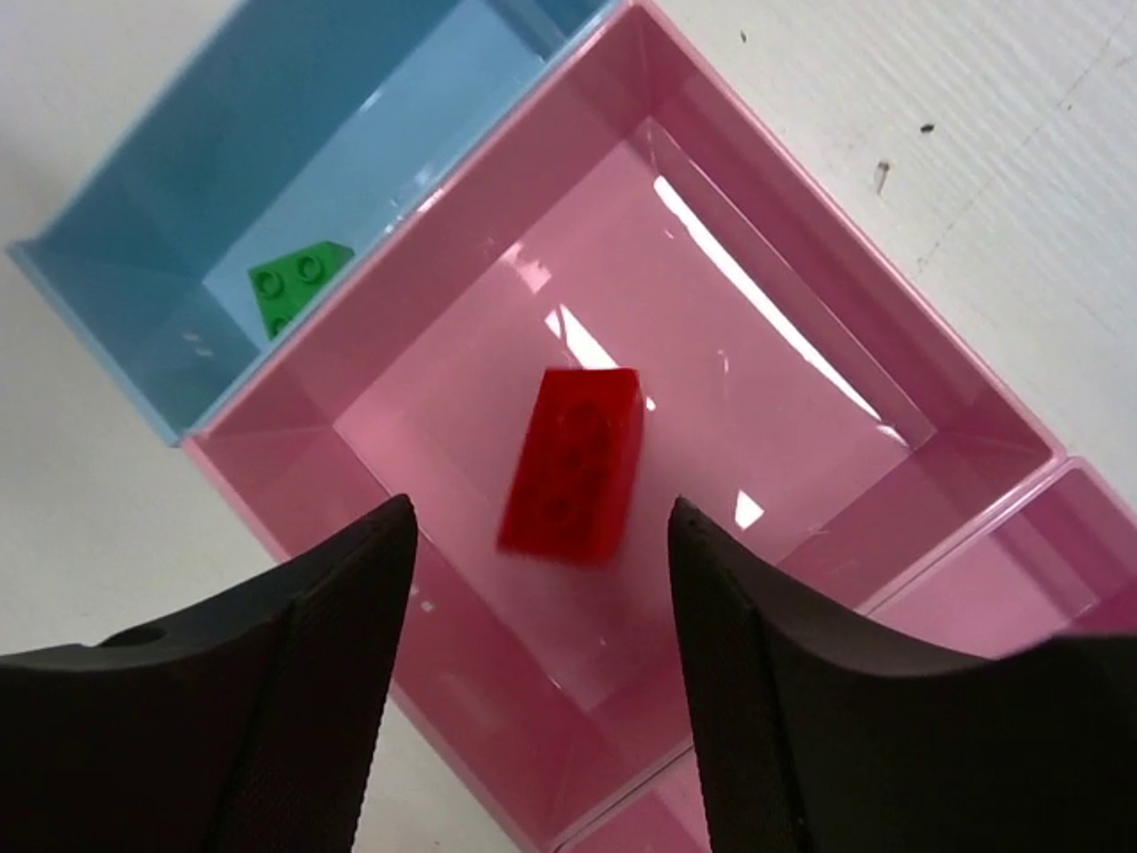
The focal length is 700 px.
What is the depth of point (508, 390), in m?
0.247
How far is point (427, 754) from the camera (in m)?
0.266
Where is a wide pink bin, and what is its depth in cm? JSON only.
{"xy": [633, 226], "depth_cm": 23.6}
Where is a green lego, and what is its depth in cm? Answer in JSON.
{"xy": [286, 283], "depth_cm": 23.6}
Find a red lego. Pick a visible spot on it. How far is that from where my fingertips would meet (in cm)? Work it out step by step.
Where the fingertips would meet: pixel (539, 514), depth ≈ 14.9 cm
Red lego: pixel (565, 510), depth ≈ 22.0 cm
Forward = object depth - fingertip depth = 22.0 - 14.9 = 7.1 cm
Right of the fingertips ≈ 0.5 cm
Down from the fingertips ≈ 0.7 cm
Total distance = √(forward² + right² + down²) = √(7.1² + 0.5² + 0.7²) = 7.2 cm
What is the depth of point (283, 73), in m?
0.208
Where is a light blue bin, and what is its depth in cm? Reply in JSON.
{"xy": [322, 114], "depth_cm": 23.5}
